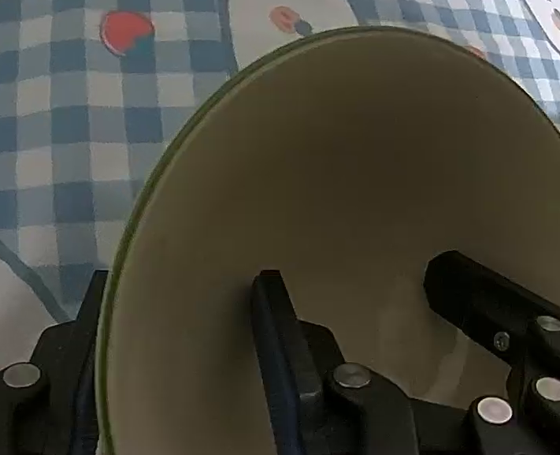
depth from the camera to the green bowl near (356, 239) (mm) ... 132
